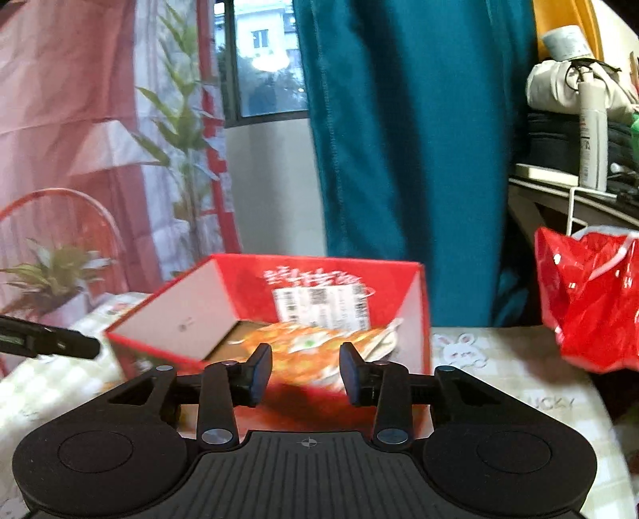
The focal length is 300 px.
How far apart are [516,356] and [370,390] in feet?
1.260

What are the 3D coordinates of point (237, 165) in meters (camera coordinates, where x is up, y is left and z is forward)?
(0.781, 0.474, 1.897)

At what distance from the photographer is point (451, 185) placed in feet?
1.139

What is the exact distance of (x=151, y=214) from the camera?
72.0 centimetres

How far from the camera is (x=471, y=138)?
0.987 ft

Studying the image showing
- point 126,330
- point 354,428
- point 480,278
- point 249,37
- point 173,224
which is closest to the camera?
point 354,428

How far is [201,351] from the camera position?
0.391m

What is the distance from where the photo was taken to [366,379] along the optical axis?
0.315 ft

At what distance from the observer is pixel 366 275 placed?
375 mm

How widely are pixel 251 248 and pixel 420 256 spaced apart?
71.20 inches

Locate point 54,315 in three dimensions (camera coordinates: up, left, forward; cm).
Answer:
(-7.8, 54.4, 46.6)

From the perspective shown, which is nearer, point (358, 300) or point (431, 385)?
point (431, 385)

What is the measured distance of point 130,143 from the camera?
60.4 cm

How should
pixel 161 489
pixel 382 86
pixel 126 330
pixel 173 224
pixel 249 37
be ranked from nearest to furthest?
pixel 161 489
pixel 126 330
pixel 382 86
pixel 173 224
pixel 249 37

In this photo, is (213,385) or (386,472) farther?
(213,385)

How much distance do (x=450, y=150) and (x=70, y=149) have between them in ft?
2.360

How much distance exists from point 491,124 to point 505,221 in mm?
134

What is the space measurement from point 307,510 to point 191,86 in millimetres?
1031

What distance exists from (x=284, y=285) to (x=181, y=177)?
1.974 ft

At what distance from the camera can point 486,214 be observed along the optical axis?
34.1 cm

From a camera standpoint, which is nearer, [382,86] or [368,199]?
[382,86]

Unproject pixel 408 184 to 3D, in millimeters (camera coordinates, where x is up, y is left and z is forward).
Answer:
(131, -141, 382)

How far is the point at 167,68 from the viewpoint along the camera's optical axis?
640 mm
